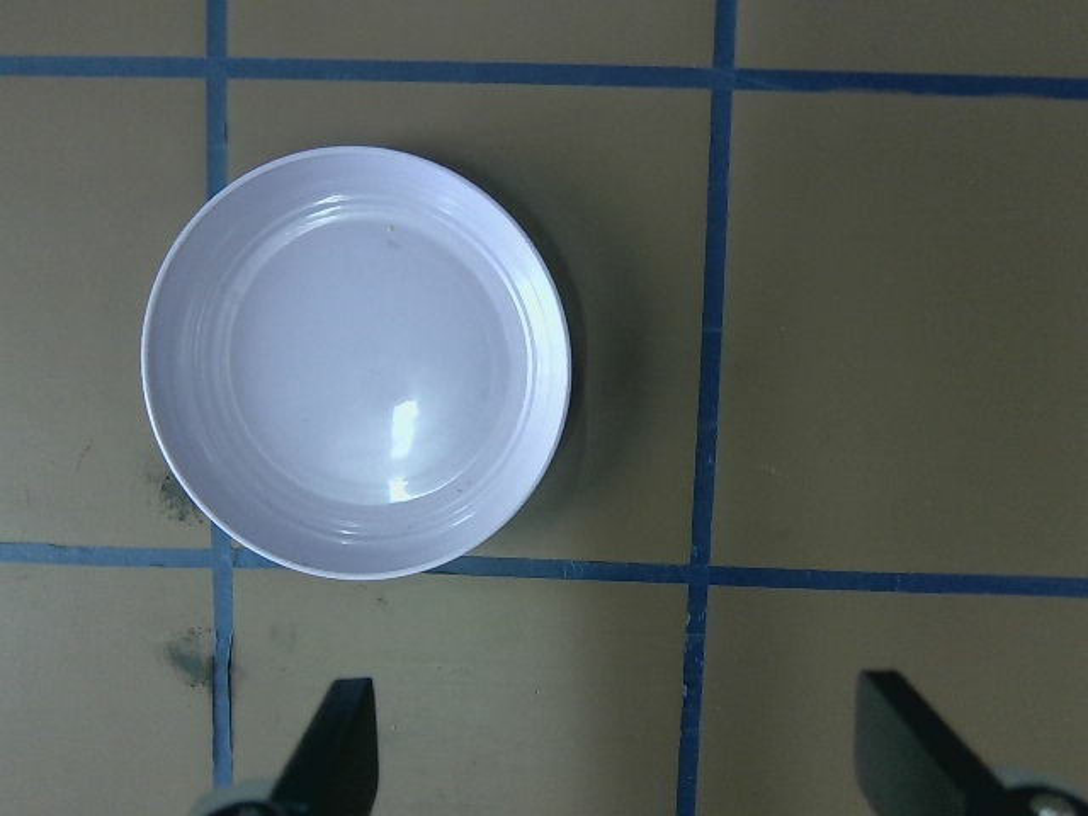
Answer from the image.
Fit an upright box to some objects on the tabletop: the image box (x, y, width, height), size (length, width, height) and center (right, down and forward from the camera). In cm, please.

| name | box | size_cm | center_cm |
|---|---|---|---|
| white plate | [141, 146, 429, 432] | [19.5, 19.4, 2.3] | [-8.7, -2.0, 37.9] |

